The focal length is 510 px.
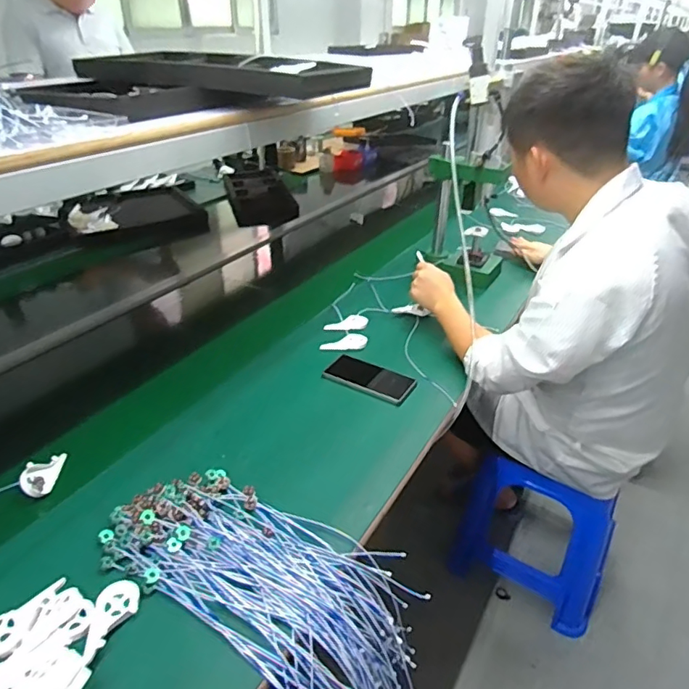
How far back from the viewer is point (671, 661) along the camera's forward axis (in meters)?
1.21

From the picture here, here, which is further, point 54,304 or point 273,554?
point 54,304

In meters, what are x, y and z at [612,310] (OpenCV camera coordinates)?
(0.399, -0.051, 0.757)

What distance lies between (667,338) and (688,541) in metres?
1.00

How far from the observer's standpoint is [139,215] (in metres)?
1.62

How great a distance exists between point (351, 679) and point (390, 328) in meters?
0.69

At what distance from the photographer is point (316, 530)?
0.67 metres

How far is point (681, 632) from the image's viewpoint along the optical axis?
4.130 ft

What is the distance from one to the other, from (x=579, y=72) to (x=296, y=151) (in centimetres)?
175.0

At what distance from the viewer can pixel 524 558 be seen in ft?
5.02

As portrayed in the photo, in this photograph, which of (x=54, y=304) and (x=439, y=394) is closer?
(x=439, y=394)

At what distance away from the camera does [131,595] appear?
585 millimetres

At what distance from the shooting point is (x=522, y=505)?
1621 mm

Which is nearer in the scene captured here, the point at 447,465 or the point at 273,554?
the point at 273,554

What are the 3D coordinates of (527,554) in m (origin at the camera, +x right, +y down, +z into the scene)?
(0.553, 0.634, 1.537)

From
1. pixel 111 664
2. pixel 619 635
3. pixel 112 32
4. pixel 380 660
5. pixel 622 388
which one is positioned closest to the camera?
pixel 111 664

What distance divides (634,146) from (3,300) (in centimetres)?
236.5

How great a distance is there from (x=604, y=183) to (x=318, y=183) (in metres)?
1.72

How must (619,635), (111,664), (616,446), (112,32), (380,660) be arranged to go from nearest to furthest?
(111,664) → (380,660) → (616,446) → (619,635) → (112,32)

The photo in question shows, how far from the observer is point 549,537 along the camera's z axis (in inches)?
61.40

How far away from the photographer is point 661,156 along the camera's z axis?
2131mm

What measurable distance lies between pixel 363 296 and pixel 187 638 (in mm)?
823

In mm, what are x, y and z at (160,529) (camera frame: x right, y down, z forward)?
(-232, 233, 644)
